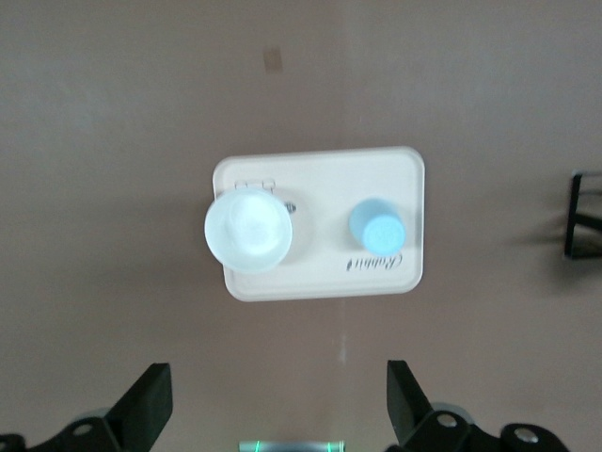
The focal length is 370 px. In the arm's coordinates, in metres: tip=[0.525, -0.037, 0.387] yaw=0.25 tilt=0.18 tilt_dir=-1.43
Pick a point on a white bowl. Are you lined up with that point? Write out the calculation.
White bowl: at (247, 220)
Spot straight below the gripper: (301, 201)
Error right in the image ≈ -0.079 m
Error up in the image ≈ -0.024 m
Image right, in the arm's axes = (cos(yaw), sin(yaw)) = (cos(0.25), sin(0.25)) = (0.969, 0.247)
Image up, in the arm's axes = (-sin(yaw), cos(yaw)) = (-0.247, 0.969)
Move = error right · image right + error up · image up = -0.079 · (0.969, 0.247) + (-0.024) · (-0.247, 0.969) = (-0.071, -0.043) m
Target = tip + move = (0.525, -0.037) + (-0.071, -0.043) = (0.454, -0.080) m
Length of the move = √((-0.071)² + (-0.043)²) = 0.083 m
Lined up (within 0.02 m)? 0.083 ≥ 0.02, so no
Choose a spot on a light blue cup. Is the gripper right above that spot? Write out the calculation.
Light blue cup: at (374, 221)
Spot straight below the gripper: (301, 201)
Error right in the image ≈ 0.091 m
Error up in the image ≈ -0.008 m
Image right, in the arm's axes = (cos(yaw), sin(yaw)) = (cos(0.25), sin(0.25)) = (0.969, 0.247)
Image up, in the arm's axes = (-sin(yaw), cos(yaw)) = (-0.247, 0.969)
Move = error right · image right + error up · image up = 0.091 · (0.969, 0.247) + (-0.008) · (-0.247, 0.969) = (0.090, 0.015) m
Target = tip + move = (0.525, -0.037) + (0.090, 0.015) = (0.615, -0.022) m
Length of the move = √(0.090² + 0.015²) = 0.091 m
Lined up (within 0.02 m)? 0.091 ≥ 0.02, so no
